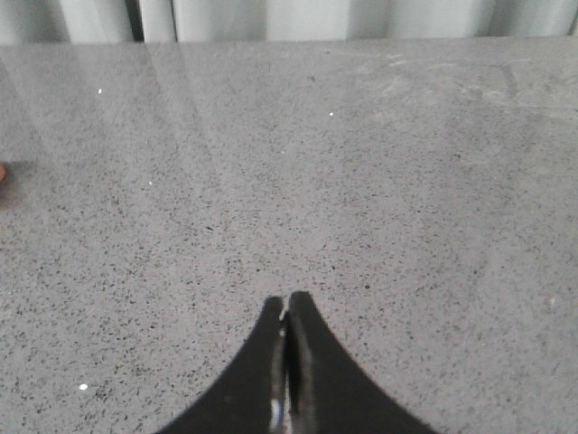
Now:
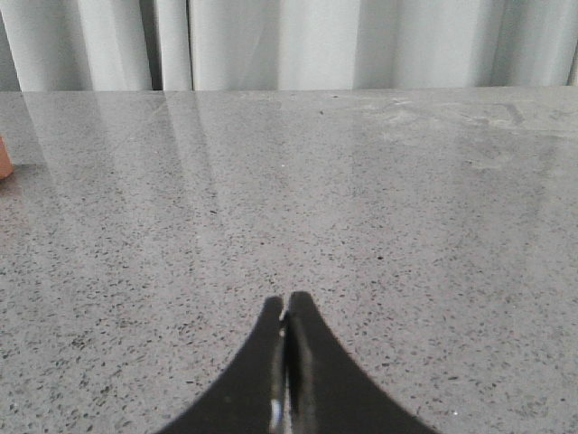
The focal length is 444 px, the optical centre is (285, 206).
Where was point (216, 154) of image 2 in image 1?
[207, 144]
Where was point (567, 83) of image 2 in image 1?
[569, 32]
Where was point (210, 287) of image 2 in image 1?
[213, 326]
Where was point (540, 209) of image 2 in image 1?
[519, 222]
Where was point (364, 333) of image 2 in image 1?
hidden
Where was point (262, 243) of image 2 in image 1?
[257, 271]
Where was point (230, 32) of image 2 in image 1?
out of view
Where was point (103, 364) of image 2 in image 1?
[125, 419]
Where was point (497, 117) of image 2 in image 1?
[491, 88]
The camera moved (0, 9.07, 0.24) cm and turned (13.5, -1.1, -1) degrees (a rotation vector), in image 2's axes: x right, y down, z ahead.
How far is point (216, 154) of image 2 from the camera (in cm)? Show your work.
In image 1: (207, 144)
Lens distortion: small
Corrected for the turn = (207, 144) rotated by (-13.5, 1.1, 1) degrees = (216, 248)
Parallax in y = 248 − 154 = 94 px
Pixels from centre = 248 − 206 = 42 px
Depth = (focal length × move down − pixels from centre × move ahead) / parallax = (444 × 9.07 − 42 × 0.24) / 94 = (4027.08 − 10.08) / 94 = 4017 / 94 = 42.7 cm
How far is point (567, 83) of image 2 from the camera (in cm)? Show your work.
In image 1: (569, 32)
Lens distortion: small
Corrected for the turn = (569, 32) rotated by (-13.5, 1.1, 1) degrees = (566, 148)
Parallax in y = 148 − 83 = 65 px
Pixels from centre = 148 − 206 = -58 px
Depth = (focal length × move down − pixels from centre × move ahead) / parallax = (444 × 9.07 − (-58) × 0.24) / 65 = (4027.08 − (-13.92)) / 65 = 4041 / 65 = 62.2 cm
